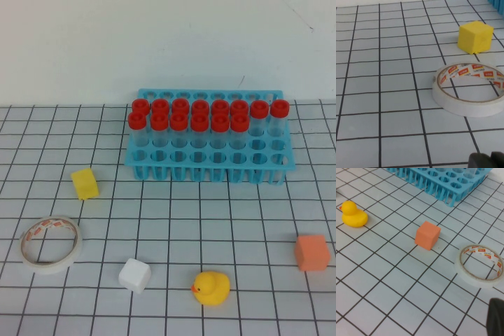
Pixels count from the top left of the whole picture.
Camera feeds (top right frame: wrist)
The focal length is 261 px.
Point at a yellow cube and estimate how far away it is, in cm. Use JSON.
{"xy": [475, 37], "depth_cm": 38.8}
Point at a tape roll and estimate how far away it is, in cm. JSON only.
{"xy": [471, 89], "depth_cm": 34.2}
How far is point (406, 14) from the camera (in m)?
0.55
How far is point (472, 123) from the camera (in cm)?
29.4
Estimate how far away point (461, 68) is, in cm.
36.0
